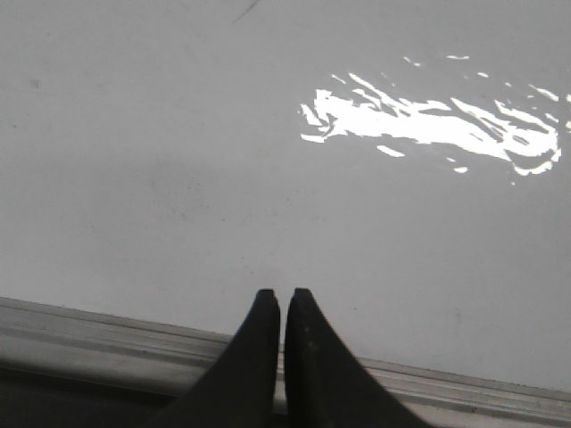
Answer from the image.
[request] Point [247, 226] is how far from the camera in inches?
[reply] 6.3 inches
[request] Is point [322, 292] less than 15 inches from the camera?
[reply] Yes
[request] What's the length of the vector from point [332, 156] to point [546, 396] in inches?
[reply] 4.4 inches
[request] Tell me the distance from the viewpoint to point [53, 22]. In inches, please.
[reply] 6.8 inches
[request] Please tell me the depth of point [43, 236] as seen from the camera. In inches, please.
[reply] 6.2 inches
[request] Give the depth of point [11, 309] relative to the camera. In inches, please.
[reply] 5.9 inches
